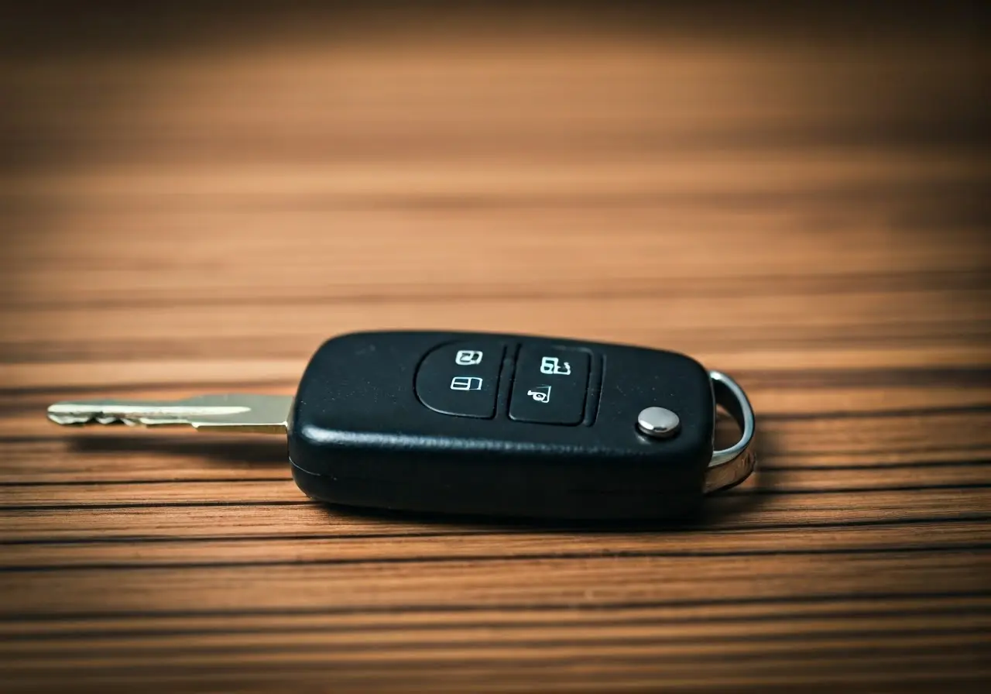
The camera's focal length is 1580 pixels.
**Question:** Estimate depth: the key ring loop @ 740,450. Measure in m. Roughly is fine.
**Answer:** 0.26 m.

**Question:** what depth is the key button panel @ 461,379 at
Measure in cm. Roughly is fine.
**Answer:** 27 cm.

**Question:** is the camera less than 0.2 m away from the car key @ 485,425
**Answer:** Nope.

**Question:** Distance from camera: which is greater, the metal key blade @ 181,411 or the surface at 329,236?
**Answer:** The surface at 329,236.

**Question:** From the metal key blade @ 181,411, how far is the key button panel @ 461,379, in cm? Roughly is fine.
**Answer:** 5 cm.

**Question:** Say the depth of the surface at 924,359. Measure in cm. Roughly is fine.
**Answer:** 31 cm.

